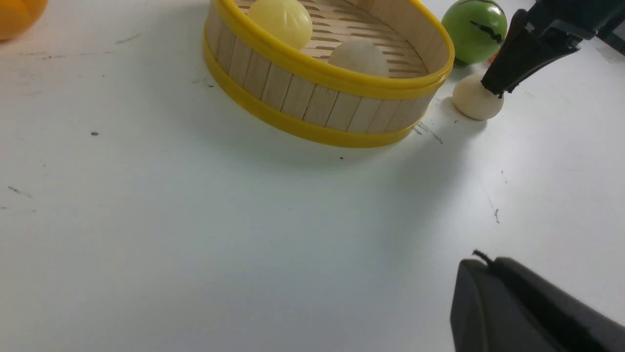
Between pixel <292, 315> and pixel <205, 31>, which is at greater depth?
pixel <205, 31>
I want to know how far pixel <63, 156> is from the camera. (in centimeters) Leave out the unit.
27.3
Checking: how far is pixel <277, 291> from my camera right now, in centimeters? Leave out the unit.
25.7
